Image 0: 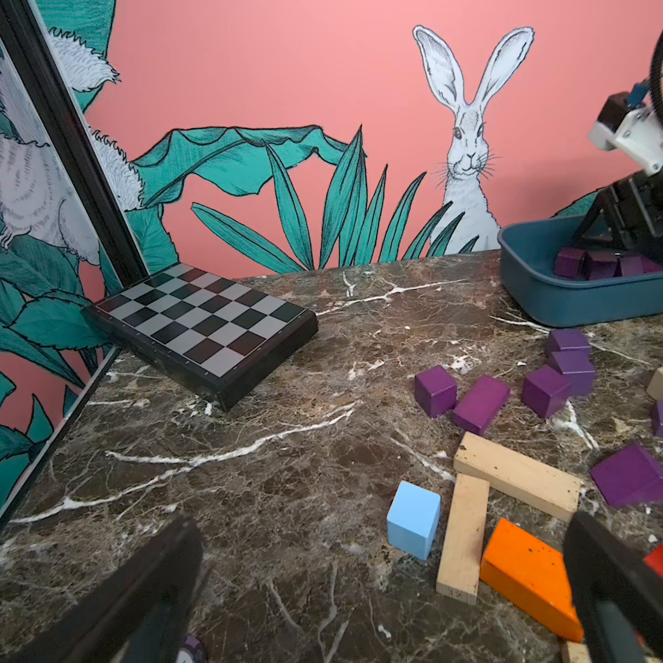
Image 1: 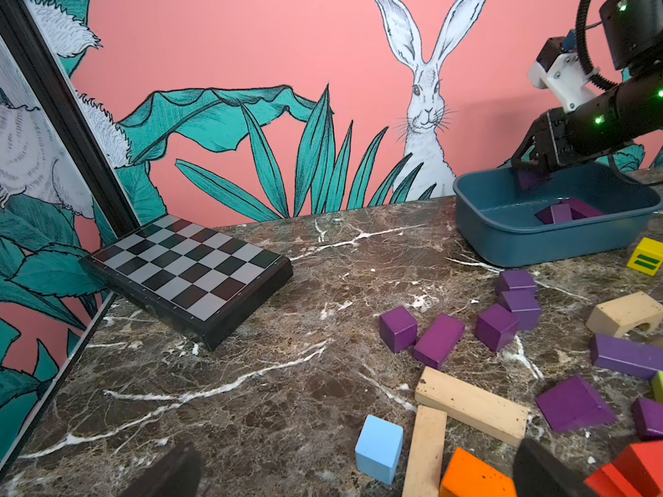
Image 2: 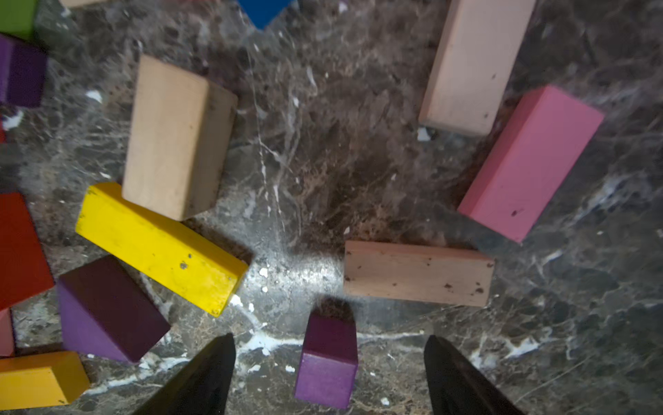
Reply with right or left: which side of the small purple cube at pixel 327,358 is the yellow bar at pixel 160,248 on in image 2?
Left
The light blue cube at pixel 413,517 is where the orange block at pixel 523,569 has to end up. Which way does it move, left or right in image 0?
Left
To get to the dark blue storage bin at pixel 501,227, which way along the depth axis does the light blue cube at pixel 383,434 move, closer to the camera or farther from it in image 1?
Farther
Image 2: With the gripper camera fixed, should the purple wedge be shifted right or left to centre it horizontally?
Right
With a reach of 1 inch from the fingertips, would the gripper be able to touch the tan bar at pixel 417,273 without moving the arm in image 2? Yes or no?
No
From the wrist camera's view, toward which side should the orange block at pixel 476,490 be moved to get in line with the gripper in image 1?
Left
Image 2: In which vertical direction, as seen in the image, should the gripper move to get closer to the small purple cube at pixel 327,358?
Down
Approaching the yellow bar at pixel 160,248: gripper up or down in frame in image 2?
Up
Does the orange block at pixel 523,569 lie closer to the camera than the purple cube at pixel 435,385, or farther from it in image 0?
Closer
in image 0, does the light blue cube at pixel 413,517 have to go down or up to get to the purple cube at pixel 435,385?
Up
